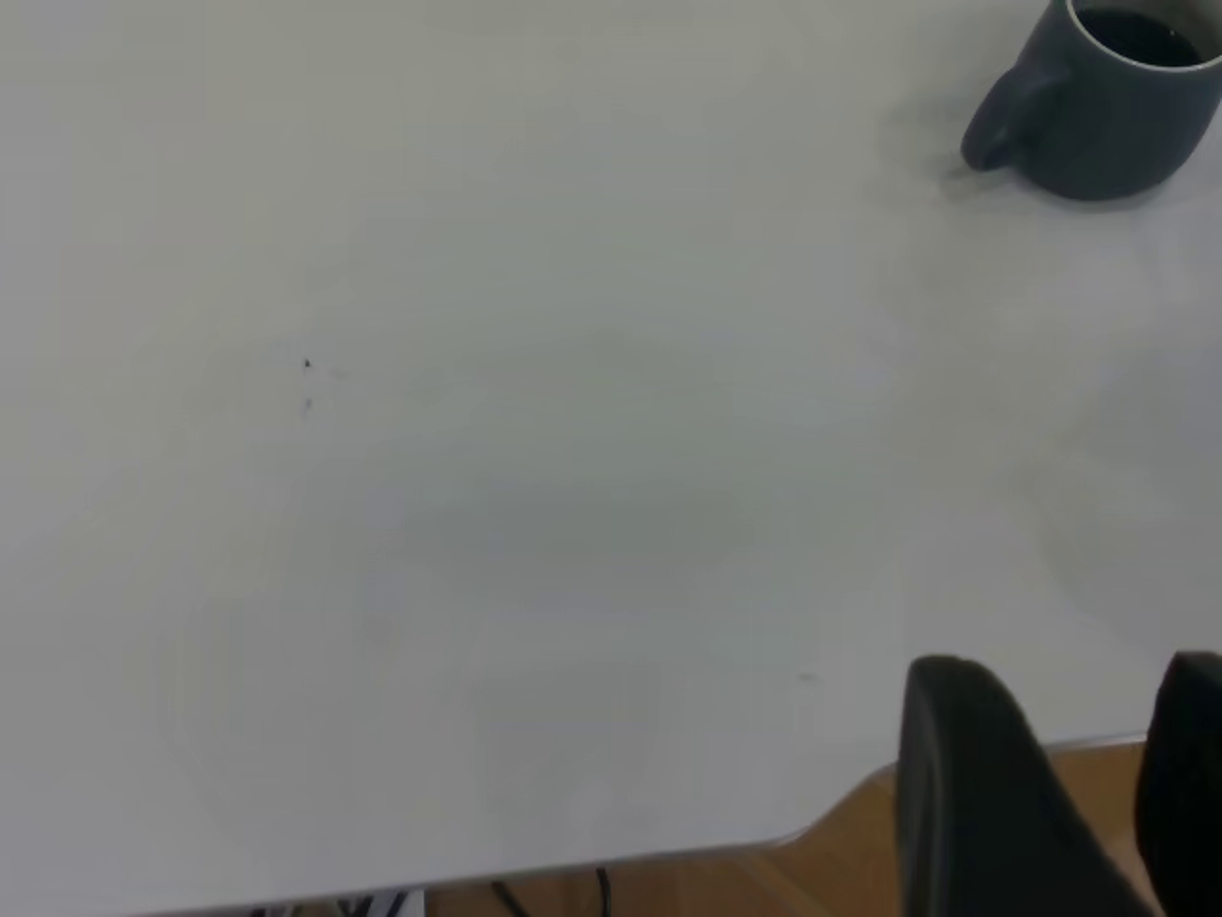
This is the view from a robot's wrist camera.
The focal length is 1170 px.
### After spinning the image half a turn, is the cup on the right-hand side?
no

### Someone sees this photo reflected in a mirror. Which half, right or left, should they look at to find the handle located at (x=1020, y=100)?
left

### Moving the cup away from the photo's centre by pushing: which side is the pusher on, left or right?
left

### If I poke the handle on its left side, will it slide toward the centre of the photo?
no

